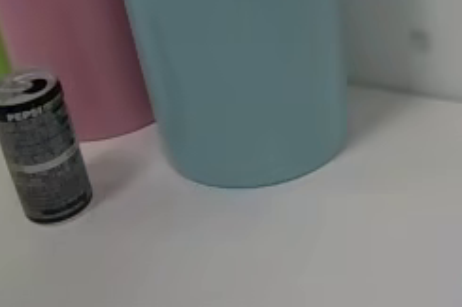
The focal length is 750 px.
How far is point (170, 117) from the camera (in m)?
0.54
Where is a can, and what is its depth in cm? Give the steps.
Location: (36, 138)
Endpoints: (16, 74), (65, 218)
Apparent span = sqrt((65 - 16)**2 + (218 - 74)**2) = 152 px
Real span ~ 10.9 cm
Distance = focal length * real span / apparent span = 750 * 10.9 / 152 = 53.8 cm
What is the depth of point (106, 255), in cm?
49.4
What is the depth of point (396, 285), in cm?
42.3
